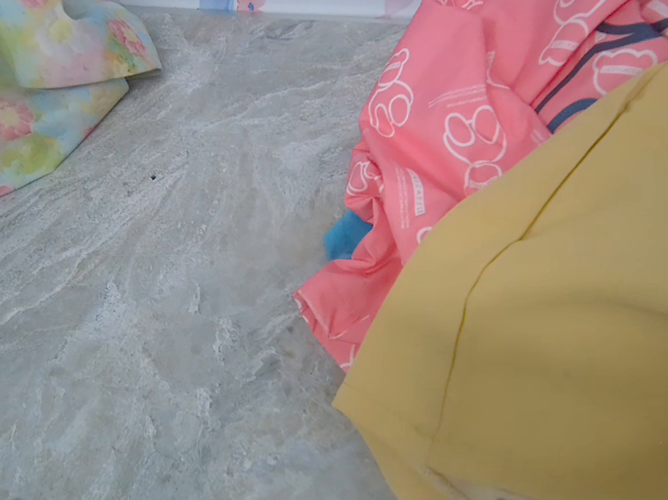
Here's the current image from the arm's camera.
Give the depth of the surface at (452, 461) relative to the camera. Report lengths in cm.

Around 23.5 centimetres

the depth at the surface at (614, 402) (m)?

Around 0.229 metres

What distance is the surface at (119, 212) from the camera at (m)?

Around 0.414 metres

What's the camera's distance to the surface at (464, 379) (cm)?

Around 23.6 centimetres

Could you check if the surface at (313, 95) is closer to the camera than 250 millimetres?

Nope

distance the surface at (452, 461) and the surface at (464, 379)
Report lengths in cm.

Around 3.7 centimetres

